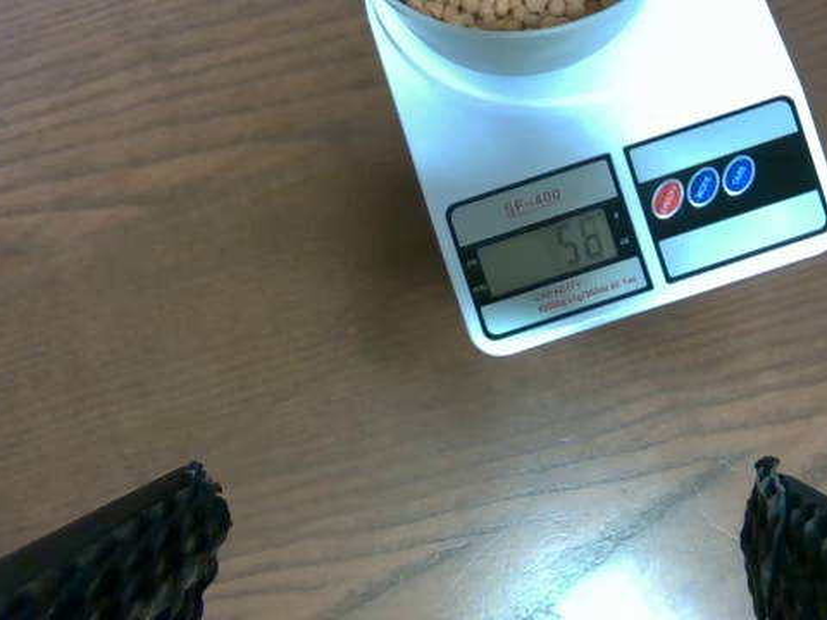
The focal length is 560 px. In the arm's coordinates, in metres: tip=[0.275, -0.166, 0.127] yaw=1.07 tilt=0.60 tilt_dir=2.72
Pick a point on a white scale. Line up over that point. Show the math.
White scale: at (626, 174)
Going straight down, the gripper lands at: (501, 440)
Offset right in the image ~ 0.048 m
Offset up in the image ~ 0.104 m
Image right, in the arm's axes = (cos(yaw), sin(yaw)) = (cos(1.07), sin(1.07)) = (0.480, 0.877)
Image up, in the arm's axes = (-sin(yaw), cos(yaw)) = (-0.877, 0.480)
Move = offset right * image right + offset up * image up = 0.048 * (0.480, 0.877) + 0.104 * (-0.877, 0.480) = (-0.068, 0.092) m
Goal = tip + move = (0.275, -0.166) + (-0.068, 0.092) = (0.207, -0.074) m
Length of the move = sqrt((-0.068)**2 + 0.092**2) = 0.114 m
Lined up to begin with (within 0.02 m)? 0.114 >= 0.02, so no
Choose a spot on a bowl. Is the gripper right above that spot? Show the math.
Bowl: at (507, 52)
Going straight down, the gripper lands at: (501, 440)
Offset right in the image ~ 0.003 m
Offset up in the image ~ 0.132 m
Image right, in the arm's axes = (cos(yaw), sin(yaw)) = (cos(1.07), sin(1.07)) = (0.480, 0.877)
Image up, in the arm's axes = (-sin(yaw), cos(yaw)) = (-0.877, 0.480)
Move = offset right * image right + offset up * image up = 0.003 * (0.480, 0.877) + 0.132 * (-0.877, 0.480) = (-0.114, 0.066) m
Goal = tip + move = (0.275, -0.166) + (-0.114, 0.066) = (0.161, -0.100) m
Length of the move = sqrt((-0.114)**2 + 0.066**2) = 0.132 m
Lined up (within 0.02 m)? 0.132 >= 0.02, so no
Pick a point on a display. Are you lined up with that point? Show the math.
Display: at (564, 247)
Going straight down, the gripper lands at: (501, 440)
Offset right in the image ~ 0.024 m
Offset up in the image ~ 0.076 m
Image right, in the arm's axes = (cos(yaw), sin(yaw)) = (cos(1.07), sin(1.07)) = (0.480, 0.877)
Image up, in the arm's axes = (-sin(yaw), cos(yaw)) = (-0.877, 0.480)
Move = offset right * image right + offset up * image up = 0.024 * (0.480, 0.877) + 0.076 * (-0.877, 0.480) = (-0.055, 0.058) m
Goal = tip + move = (0.275, -0.166) + (-0.055, 0.058) = (0.220, -0.108) m
Length of the move = sqrt((-0.055)**2 + 0.058**2) = 0.080 m
Lined up (within 0.02 m)? 0.080 >= 0.02, so no
